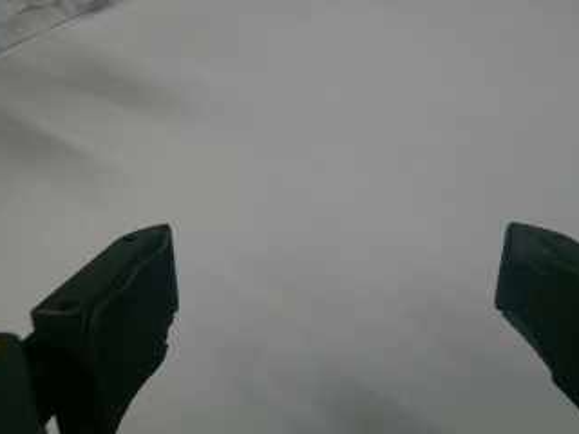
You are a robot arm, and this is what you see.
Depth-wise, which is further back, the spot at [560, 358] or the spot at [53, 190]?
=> the spot at [53, 190]
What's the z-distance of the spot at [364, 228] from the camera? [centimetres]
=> 17.8 centimetres
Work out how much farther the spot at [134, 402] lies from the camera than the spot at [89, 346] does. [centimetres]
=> 7.3 centimetres
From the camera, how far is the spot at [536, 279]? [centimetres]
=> 8.0 centimetres
